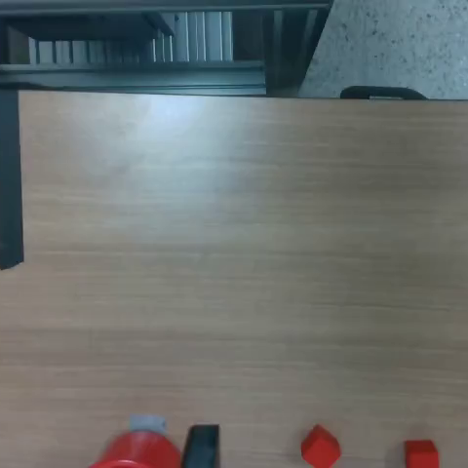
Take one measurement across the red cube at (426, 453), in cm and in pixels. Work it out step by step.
Physical size ≈ 2.8 cm
Edge pixels: (406, 453), (438, 453)
Size in pixels = 438 − 406 = 32 px
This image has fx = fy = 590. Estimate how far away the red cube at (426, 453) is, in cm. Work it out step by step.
Depth = focal length × physical size ÷ size in pixels = 590 × 2.8 ÷ 32 = 51.6 cm
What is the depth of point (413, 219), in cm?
53.0
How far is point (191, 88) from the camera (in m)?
1.005
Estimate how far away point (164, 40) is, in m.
1.035
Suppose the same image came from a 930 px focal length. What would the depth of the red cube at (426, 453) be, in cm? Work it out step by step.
Depth = focal length × physical size ÷ size in pixels = 930 × 2.8 ÷ 32 = 81.4 cm
